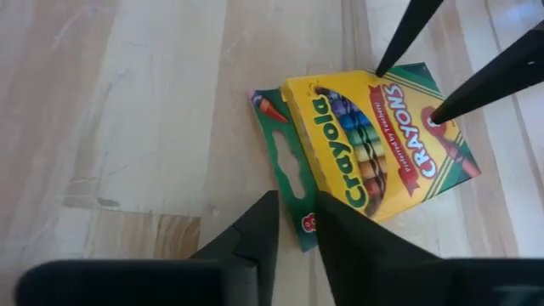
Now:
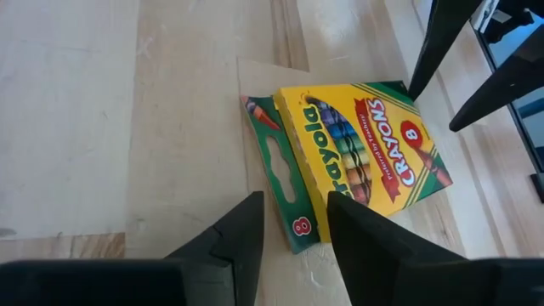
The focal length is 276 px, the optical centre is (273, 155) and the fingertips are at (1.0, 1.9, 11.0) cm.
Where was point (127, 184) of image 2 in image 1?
[205, 172]
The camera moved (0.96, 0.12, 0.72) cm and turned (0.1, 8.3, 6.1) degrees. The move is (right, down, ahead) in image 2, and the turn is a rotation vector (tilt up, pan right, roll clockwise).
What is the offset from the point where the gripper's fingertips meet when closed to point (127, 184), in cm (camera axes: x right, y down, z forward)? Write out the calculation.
Match in image 1: (205, 172)
Lens distortion: small
With the camera's turn undone = (205, 172) rotated by (-0.1, -8.3, -6.1) degrees = (163, 183)
Disparity in x = 163 - 127 = 36 px
Pixels from centre = 163 - 273 = -110 px
Depth = (focal length * move right - pixels from centre * move ahead) / disparity = (276 * 0.96 - (-110) * 0.72) / 36 = (264.96 - (-79.2)) / 36 = 344.16 / 36 = 9.6 cm
Right of the camera = (x - centre x) * depth / focal length = (127 - 273) * 9.6 / 276 = -5.1 cm
Down from the camera = (y - centre y) * depth / focal length = (184 - 155) * 9.6 / 276 = 1.0 cm
From the fingertips = (right, down, depth) - fingertips = (-5.1, 1.0, 9.6) - (1.0, 1.9, 11.0) = (-6.1, -0.9, -1.4) cm
If I closed now, would that point be between the fingertips? no
